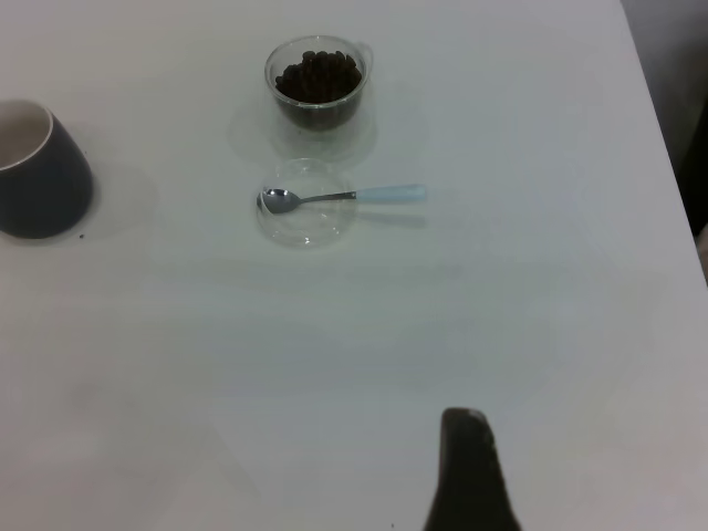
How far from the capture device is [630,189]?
22.93 inches

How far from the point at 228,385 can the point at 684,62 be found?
801 millimetres

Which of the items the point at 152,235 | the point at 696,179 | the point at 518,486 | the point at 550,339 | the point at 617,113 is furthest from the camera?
the point at 696,179

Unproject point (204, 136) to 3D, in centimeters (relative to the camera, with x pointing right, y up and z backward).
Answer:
(-13.3, 12.5, -62.3)

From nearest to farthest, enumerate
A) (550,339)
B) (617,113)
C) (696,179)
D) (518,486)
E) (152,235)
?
(518,486)
(550,339)
(152,235)
(617,113)
(696,179)

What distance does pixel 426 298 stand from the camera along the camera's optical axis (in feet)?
1.744

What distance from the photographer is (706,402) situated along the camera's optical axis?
48.3 centimetres

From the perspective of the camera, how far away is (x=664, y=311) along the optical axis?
0.521m

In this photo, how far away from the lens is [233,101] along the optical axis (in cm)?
64.6

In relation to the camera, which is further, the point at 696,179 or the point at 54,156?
the point at 696,179

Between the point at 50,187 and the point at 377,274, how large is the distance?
0.265m

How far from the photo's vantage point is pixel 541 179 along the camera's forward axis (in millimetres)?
591

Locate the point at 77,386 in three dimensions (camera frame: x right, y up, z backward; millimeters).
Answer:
(-198, -85, -499)

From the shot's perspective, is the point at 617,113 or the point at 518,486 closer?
the point at 518,486

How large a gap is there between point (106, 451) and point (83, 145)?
292 millimetres

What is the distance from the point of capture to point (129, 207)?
58.3cm

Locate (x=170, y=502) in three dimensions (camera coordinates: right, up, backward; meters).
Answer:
(-0.119, -0.155, -0.455)

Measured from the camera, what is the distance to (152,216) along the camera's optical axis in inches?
22.73

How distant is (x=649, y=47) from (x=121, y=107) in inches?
27.48

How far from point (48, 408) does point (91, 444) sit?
1.75 inches

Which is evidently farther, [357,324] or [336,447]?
[357,324]

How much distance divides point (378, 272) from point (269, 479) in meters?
0.182

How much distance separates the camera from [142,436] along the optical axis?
0.478 m
